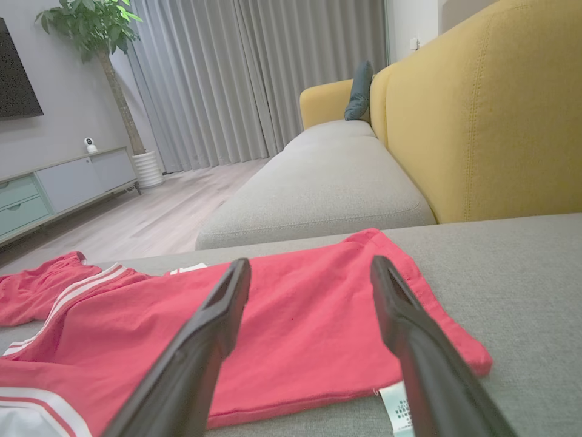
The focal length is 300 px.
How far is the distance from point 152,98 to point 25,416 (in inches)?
171.84

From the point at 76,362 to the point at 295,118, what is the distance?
12.324 ft

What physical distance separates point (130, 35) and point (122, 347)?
3.652m

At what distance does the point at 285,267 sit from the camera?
0.330m

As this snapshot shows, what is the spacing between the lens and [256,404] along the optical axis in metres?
0.197

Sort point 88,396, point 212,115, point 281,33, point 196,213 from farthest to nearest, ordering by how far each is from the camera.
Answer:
point 212,115
point 281,33
point 196,213
point 88,396

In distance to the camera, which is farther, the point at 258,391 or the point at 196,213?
the point at 196,213

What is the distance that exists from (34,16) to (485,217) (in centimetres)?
378.8

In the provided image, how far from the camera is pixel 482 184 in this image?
1.672 feet

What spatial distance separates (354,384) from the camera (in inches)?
7.67

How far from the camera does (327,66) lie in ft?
11.523

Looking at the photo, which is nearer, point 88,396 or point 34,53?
point 88,396

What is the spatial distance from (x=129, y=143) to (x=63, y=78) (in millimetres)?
877

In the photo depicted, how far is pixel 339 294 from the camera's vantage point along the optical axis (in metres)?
0.283

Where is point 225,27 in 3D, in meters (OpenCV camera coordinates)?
(-0.736, -2.149, 3.542)

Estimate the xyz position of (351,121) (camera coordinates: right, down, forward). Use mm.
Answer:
(478, -761, 2402)

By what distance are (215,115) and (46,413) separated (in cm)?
402.3

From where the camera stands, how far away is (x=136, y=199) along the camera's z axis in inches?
118.03

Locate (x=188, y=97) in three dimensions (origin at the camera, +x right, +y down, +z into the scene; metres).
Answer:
(-1.269, -1.494, 3.886)

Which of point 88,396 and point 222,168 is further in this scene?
point 222,168

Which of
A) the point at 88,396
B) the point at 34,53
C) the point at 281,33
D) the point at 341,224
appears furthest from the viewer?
the point at 281,33

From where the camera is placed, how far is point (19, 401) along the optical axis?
0.249m

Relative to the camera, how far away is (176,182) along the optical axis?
3.516 meters
